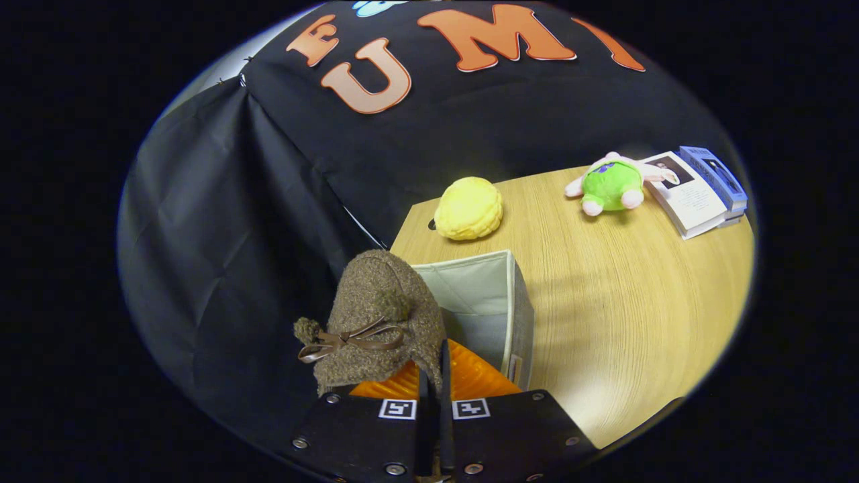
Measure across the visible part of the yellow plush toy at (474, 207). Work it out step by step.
Physical span ≈ 15.4 cm
Endpoints: (434, 212), (503, 205)
Span in the image = √((503 - 434)² + (212 - 205)²) = 69 px
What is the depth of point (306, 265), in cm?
70.0
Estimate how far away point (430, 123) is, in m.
0.578
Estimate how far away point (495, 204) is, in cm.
44.8
